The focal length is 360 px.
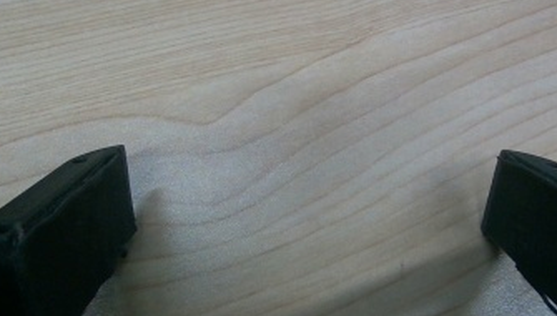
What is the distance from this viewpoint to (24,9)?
0.440 feet

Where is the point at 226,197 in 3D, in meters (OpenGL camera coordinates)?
(-0.016, -0.012, -0.109)

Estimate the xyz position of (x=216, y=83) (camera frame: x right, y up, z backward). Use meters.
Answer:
(-0.021, 0.026, -0.124)

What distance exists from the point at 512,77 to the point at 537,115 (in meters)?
0.016

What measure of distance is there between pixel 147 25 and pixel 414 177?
0.109 meters

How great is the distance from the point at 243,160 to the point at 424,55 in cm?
7.9

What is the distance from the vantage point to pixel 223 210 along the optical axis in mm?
107

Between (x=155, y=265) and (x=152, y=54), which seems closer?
(x=155, y=265)

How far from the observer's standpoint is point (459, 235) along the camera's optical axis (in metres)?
0.107

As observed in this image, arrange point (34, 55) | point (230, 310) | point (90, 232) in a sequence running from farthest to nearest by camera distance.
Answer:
point (34, 55)
point (230, 310)
point (90, 232)

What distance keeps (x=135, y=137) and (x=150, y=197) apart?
0.021m

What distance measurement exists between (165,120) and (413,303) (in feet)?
0.303

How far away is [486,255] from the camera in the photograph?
0.349 feet

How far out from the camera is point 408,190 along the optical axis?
0.111 meters

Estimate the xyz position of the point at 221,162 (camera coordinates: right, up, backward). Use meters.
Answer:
(-0.018, -0.001, -0.113)

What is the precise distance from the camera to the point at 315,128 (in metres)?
0.119

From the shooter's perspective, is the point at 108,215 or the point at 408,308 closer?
the point at 108,215

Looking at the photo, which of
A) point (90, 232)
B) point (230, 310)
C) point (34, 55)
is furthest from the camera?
point (34, 55)

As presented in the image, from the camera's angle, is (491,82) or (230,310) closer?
(230,310)

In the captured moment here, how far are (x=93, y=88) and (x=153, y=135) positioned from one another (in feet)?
0.094

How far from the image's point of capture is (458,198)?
111 millimetres

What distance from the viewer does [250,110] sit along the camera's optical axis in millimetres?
120

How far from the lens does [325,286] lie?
10.0 centimetres
